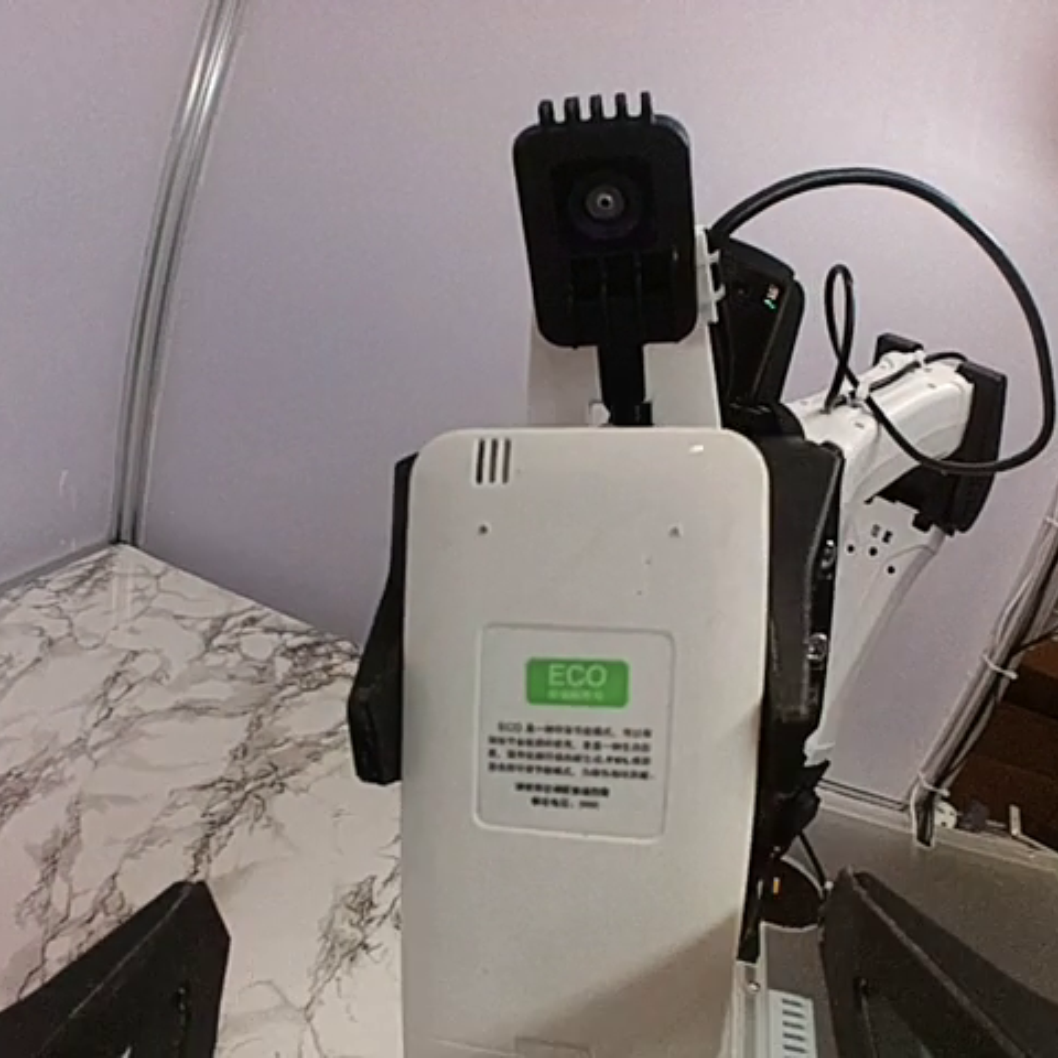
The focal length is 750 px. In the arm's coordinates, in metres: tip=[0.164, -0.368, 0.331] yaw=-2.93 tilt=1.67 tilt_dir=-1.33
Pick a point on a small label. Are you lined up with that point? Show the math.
Small label: pixel (556, 682)
Spot straight below the gripper: (500, 983)
Offset right in the image: about -0.002 m
Offset up in the image: about 0.018 m
Image right, in the arm's axes = (cos(yaw), sin(yaw)) = (cos(-2.93), sin(-2.93)) = (-0.978, -0.210)
Image up, in the arm's axes = (-sin(yaw), cos(yaw)) = (0.210, -0.978)
Move = offset right * image right + offset up * image up = -0.002 * (-0.978, -0.210) + 0.018 * (0.210, -0.978) = (0.006, -0.017) m
Target = tip + move = (0.164, -0.368) + (0.006, -0.017) = (0.170, -0.385) m
Length of the move = sqrt(0.006^2 + (-0.017)^2) = 0.018 m
Lined up (within 0.02 m)? 0.018 < 0.02, so yes
